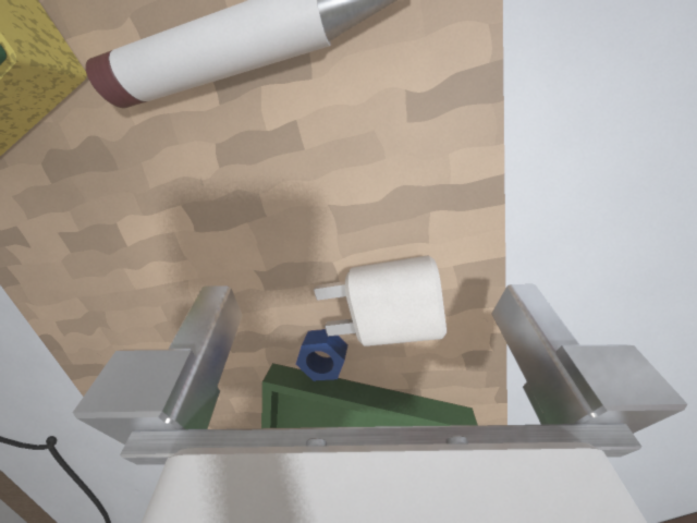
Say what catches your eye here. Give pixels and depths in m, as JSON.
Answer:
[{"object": "plug", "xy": [390, 302], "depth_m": 0.118}, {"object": "nut", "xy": [318, 362], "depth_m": 0.161}, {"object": "marker", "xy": [222, 46], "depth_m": 0.096}]

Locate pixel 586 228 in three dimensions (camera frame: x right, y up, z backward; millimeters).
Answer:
(106, 15, -118)

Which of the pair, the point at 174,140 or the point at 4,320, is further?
the point at 4,320

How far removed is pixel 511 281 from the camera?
13.2 centimetres

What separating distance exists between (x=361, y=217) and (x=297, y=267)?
45 mm

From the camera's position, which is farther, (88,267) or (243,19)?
(88,267)

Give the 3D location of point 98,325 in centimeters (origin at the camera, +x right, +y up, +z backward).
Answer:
(-17.4, -4.4, -18.5)

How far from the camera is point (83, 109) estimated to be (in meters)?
0.130

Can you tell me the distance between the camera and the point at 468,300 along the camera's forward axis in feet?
0.452

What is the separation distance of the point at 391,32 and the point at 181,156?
0.109 metres

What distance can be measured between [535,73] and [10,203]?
278 mm

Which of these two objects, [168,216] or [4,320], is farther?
[4,320]

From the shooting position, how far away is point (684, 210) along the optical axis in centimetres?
11.0

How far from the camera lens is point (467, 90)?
0.344 feet

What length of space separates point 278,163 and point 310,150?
17mm

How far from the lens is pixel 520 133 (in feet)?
0.356

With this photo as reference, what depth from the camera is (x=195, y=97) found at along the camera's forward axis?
120 mm

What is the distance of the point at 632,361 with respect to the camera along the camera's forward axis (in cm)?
7.6
